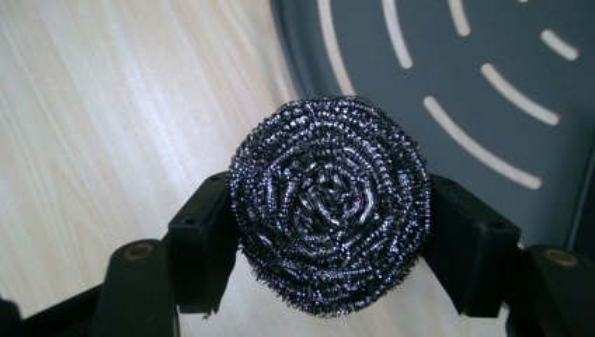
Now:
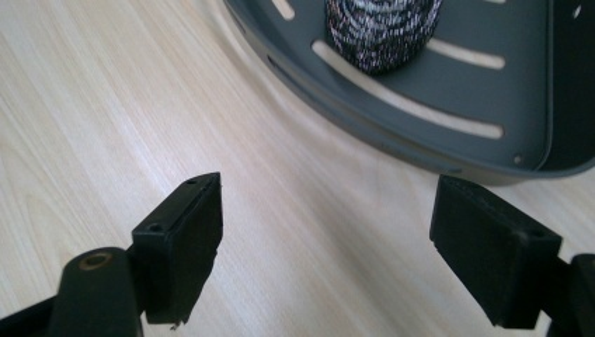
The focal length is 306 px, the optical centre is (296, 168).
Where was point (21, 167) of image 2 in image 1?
[72, 194]
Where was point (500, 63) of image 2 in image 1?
[536, 184]
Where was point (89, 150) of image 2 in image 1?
[138, 191]
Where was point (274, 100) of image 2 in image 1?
hidden
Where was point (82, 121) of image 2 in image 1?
[133, 160]
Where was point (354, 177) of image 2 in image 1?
hidden
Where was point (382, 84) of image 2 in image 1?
hidden
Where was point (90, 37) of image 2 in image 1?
[148, 74]
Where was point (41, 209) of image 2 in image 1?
[89, 238]
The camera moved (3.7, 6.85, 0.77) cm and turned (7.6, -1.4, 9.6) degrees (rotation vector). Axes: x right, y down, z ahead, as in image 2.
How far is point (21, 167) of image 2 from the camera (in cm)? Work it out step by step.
Match in image 1: (72, 194)
Lens distortion: small
With the camera's turn undone = (72, 194) rotated by (-7.6, 1.4, -9.6) degrees = (88, 272)
Shift in y = 272 - 167 = 105 px
Pixels from centre = 272 - 168 = 104 px
Depth = (focal length × move down - pixels from centre × move ahead) / shift = (306 × 6.85 - 104 × 0.77) / 105 = (2096.1 - 80.08) / 105 = 2016.02 / 105 = 19.2 cm
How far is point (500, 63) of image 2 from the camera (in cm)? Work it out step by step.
Match in image 1: (536, 184)
Lens distortion: small
With the camera's turn undone = (536, 184) rotated by (-7.6, 1.4, -9.6) degrees = (553, 183)
Shift in y = 183 - 63 = 120 px
Pixels from centre = 183 - 168 = 15 px
Depth = (focal length × move down - pixels from centre × move ahead) / shift = (306 × 6.85 - 15 × 0.77) / 120 = (2096.1 - 11.55) / 120 = 2084.55 / 120 = 17.4 cm
